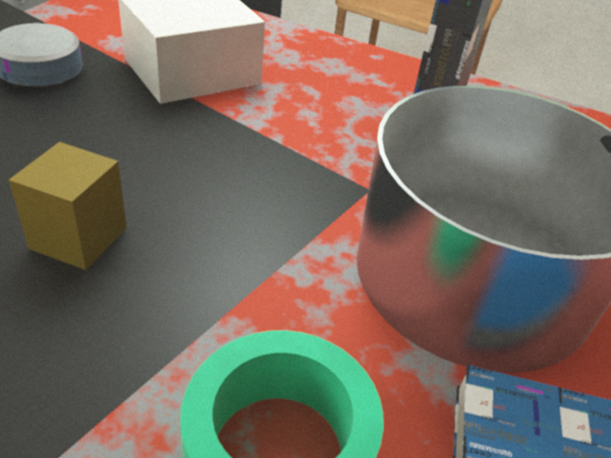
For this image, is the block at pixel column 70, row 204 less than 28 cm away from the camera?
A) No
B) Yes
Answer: A)
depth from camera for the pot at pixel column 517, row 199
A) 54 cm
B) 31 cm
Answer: A)
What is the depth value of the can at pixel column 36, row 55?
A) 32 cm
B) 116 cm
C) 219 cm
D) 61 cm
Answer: D)
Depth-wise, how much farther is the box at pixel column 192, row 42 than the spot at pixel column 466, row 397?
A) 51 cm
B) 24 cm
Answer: B)
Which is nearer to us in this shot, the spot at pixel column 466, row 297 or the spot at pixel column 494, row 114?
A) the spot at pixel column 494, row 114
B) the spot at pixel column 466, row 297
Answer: B)
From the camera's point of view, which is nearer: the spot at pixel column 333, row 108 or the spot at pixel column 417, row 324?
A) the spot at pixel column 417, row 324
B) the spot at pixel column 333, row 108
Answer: A)
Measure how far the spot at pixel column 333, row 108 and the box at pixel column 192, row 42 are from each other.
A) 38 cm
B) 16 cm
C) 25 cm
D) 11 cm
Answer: B)
